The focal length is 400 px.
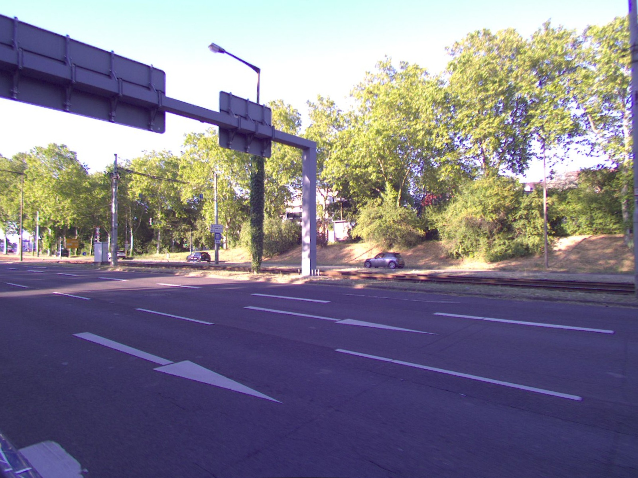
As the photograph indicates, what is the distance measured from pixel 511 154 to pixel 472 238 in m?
9.40

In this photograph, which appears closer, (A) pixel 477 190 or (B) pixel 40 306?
(B) pixel 40 306

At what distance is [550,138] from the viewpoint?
115 ft

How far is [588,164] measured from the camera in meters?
37.8

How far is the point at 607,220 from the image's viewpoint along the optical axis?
35873mm

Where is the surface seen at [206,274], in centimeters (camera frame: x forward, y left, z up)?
(1916, 545, -169)

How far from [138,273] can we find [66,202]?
56.0 metres

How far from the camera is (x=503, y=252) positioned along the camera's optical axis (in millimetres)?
35333

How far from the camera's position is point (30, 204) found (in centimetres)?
7610

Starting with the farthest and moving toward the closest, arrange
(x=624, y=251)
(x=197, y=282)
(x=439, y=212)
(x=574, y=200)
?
(x=439, y=212)
(x=574, y=200)
(x=624, y=251)
(x=197, y=282)

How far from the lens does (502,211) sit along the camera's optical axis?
1376 inches

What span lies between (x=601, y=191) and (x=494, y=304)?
37.3m

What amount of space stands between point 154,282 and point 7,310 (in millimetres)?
6997

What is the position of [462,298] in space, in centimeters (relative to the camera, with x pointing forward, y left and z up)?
(995, -354, -142)

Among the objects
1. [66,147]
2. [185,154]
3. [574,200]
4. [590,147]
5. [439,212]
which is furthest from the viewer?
[66,147]

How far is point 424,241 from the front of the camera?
1712 inches

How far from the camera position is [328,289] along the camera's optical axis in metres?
12.1

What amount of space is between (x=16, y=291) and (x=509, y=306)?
14294 mm

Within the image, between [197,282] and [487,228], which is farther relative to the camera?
[487,228]

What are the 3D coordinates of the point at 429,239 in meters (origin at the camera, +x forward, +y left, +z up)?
(43.67, -11.99, -0.08)

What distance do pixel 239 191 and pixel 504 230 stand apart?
41221mm

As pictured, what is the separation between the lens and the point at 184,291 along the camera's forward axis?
11.7 meters
